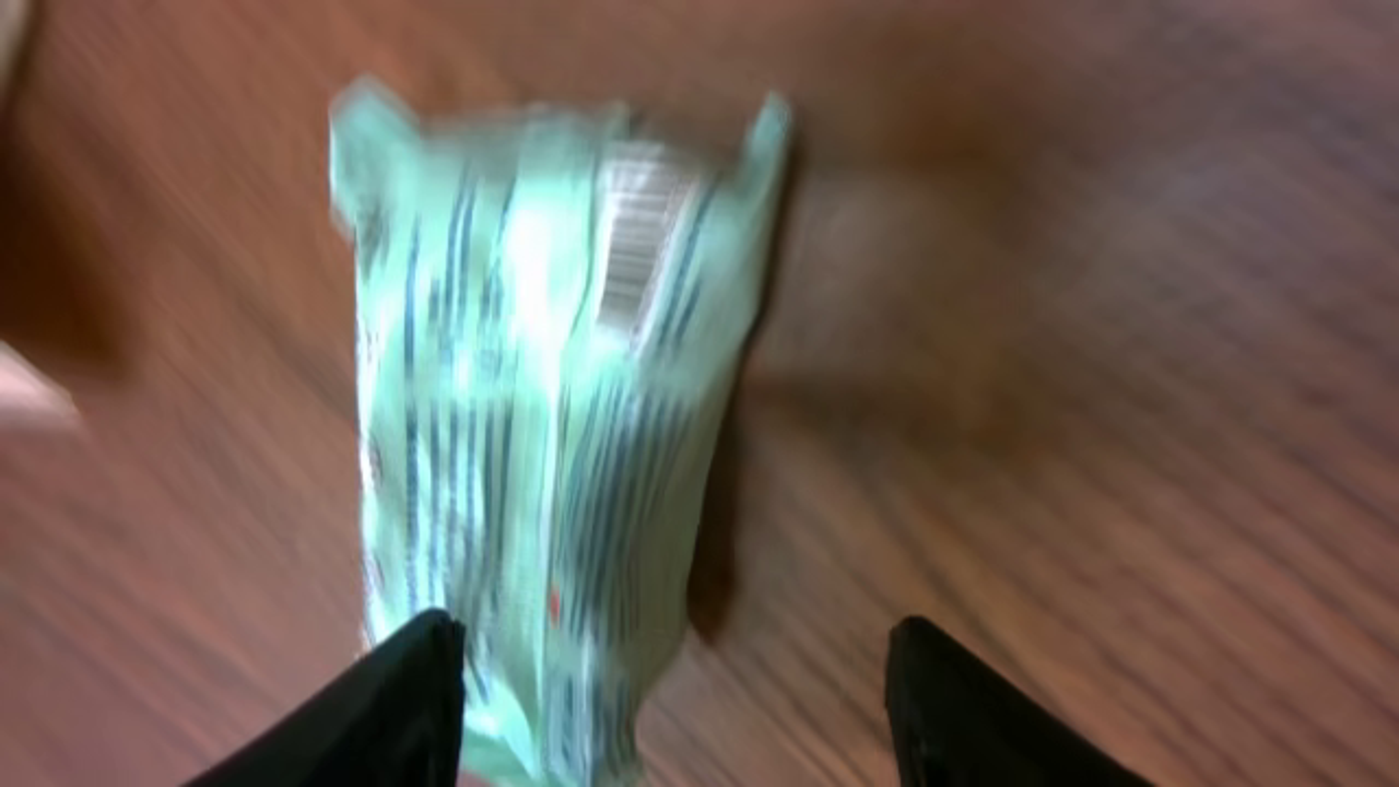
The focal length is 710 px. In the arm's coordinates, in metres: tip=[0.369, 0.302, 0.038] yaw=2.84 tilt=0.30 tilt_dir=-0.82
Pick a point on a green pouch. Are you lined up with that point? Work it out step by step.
Green pouch: at (560, 248)
Spot straight below the gripper: (754, 512)
Gap right in the image ≈ -0.028 m
Gap up in the image ≈ 0.050 m
Image right, in the arm's axes = (cos(yaw), sin(yaw)) = (cos(2.84), sin(2.84)) = (-0.955, 0.297)
Image up, in the arm's axes = (-sin(yaw), cos(yaw)) = (-0.297, -0.955)
Move = gap right × image right + gap up × image up = -0.028 × (-0.955, 0.297) + 0.050 × (-0.297, -0.955) = (0.012, -0.056) m
Goal = tip + move = (0.369, 0.302) + (0.012, -0.056) = (0.381, 0.246) m
Distance to move = √(0.012² + (-0.056)²) = 0.057 m
Lined up (within 0.02 m)? 0.057 ≥ 0.02, so no
